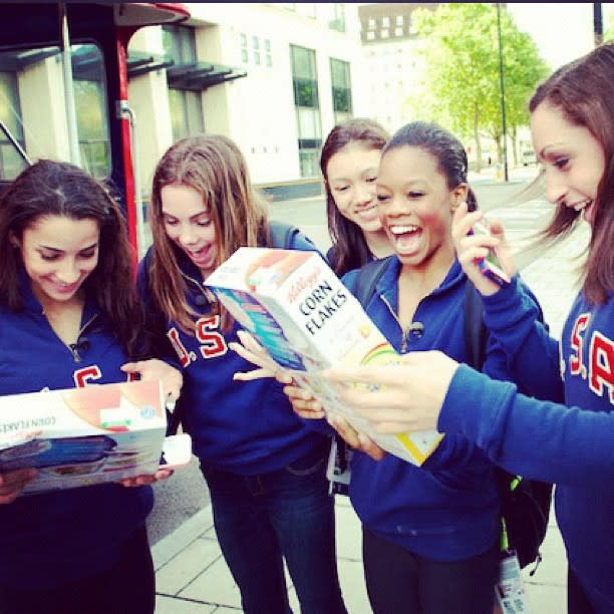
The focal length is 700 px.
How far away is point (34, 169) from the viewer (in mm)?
2010

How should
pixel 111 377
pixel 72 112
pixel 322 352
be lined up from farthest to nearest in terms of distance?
pixel 72 112, pixel 111 377, pixel 322 352

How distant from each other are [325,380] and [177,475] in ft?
11.3

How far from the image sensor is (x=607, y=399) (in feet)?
4.22

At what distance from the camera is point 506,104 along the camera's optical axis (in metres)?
38.9

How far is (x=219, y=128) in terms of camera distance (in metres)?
28.5

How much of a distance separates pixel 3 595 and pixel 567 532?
1401 millimetres

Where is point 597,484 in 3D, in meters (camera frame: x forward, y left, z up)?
(1.10, -0.46, -0.28)

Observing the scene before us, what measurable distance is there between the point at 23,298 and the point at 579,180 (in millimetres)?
1437

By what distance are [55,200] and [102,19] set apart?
125 inches

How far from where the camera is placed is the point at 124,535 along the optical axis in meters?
1.91

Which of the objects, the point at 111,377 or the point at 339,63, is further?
the point at 339,63

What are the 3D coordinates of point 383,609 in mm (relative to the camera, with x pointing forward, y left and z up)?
(1787, -196, -773)

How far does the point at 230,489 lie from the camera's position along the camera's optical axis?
7.15 ft

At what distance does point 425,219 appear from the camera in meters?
1.73

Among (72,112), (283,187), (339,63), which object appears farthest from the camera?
(339,63)

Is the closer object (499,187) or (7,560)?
(7,560)

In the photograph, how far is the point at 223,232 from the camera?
205cm

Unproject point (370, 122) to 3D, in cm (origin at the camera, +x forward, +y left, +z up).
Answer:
(258, -24, 68)

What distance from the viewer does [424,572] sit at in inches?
65.9

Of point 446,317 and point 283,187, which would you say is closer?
point 446,317

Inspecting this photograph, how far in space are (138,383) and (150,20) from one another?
3.86 metres

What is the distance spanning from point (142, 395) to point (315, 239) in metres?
13.8
